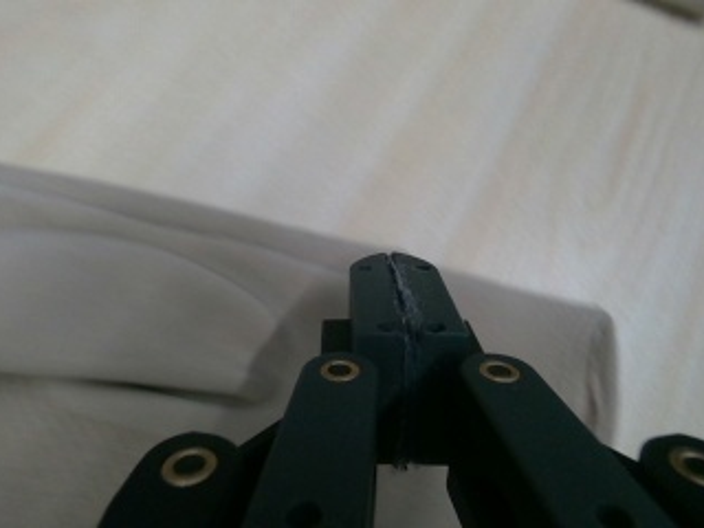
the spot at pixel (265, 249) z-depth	130 millimetres.
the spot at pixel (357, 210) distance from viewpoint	139 millimetres.
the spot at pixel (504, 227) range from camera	143 millimetres.
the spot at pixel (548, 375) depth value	128 millimetres.
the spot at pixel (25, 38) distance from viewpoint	146 millimetres.
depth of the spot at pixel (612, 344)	134 millimetres.
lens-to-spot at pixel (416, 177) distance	146 millimetres.
